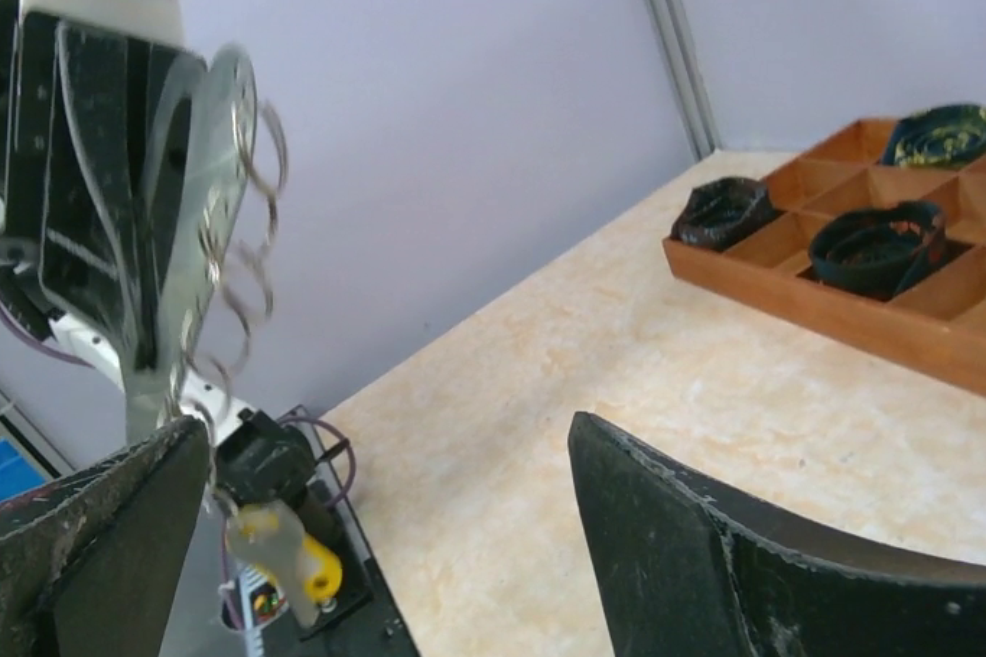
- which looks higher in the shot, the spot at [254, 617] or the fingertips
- the fingertips
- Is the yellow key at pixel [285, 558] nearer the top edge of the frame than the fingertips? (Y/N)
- N
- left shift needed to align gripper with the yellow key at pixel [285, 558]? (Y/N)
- Y
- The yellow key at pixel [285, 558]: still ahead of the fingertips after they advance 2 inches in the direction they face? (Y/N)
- Y
